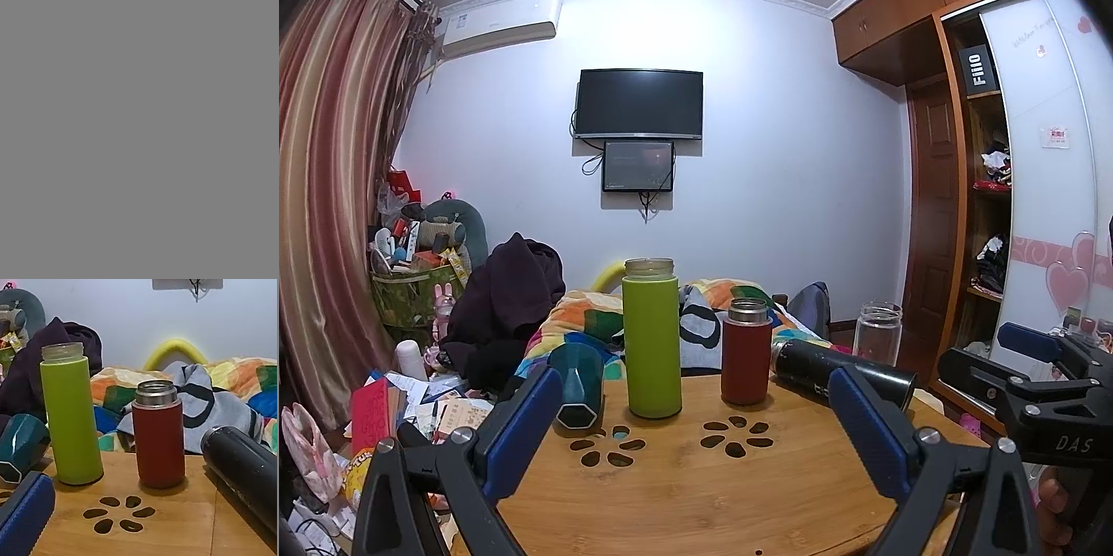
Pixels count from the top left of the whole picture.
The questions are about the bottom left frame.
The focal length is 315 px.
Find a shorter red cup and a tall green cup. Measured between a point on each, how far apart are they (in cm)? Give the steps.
Shorter red cup: pixel (158, 433), depth ≈ 36.1 cm
Tall green cup: pixel (69, 417), depth ≈ 36.7 cm
Offset in the image plane ≈ 11.3 cm
Depth offset = 36.7 − 36.1 = 0.6 cm
Total distance = √(offset in the image plane² + depth offset²) = √(11.3² + 0.6²) = 11.3 cm
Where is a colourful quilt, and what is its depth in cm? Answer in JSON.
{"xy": [241, 381], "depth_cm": 105.6}
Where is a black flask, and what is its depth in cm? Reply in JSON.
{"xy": [264, 490], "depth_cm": 28.0}
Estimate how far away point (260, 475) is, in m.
0.296
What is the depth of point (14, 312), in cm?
176.9
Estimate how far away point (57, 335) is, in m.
1.102
